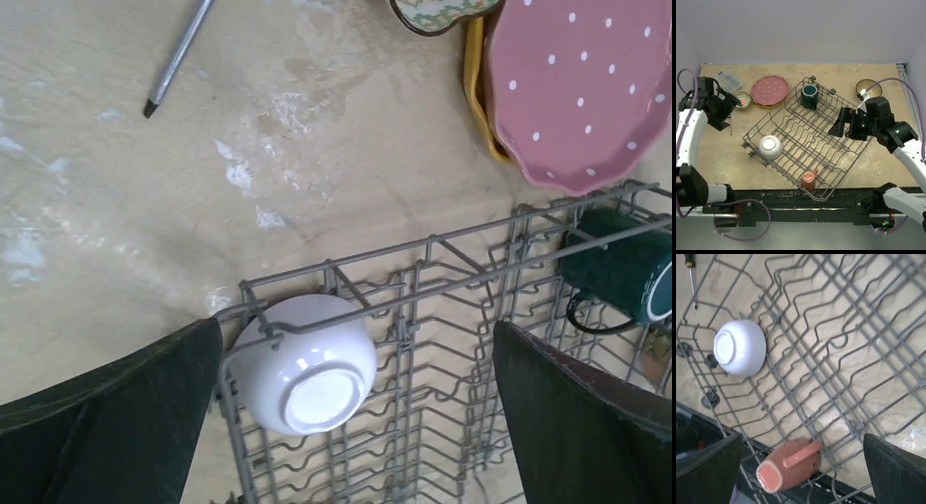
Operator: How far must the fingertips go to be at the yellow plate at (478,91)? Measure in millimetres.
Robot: 219 millimetres
